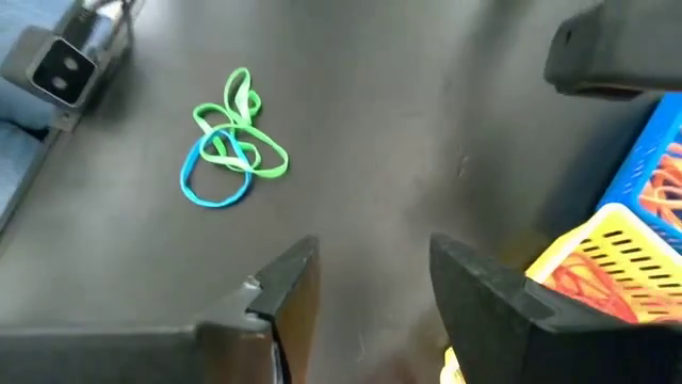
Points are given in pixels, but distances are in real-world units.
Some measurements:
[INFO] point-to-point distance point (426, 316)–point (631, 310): 14.1 cm
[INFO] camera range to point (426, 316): 25.1 cm
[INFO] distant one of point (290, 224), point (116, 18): point (116, 18)
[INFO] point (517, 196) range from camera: 26.8 cm
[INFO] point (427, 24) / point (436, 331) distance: 25.6 cm
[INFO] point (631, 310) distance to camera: 24.0 cm
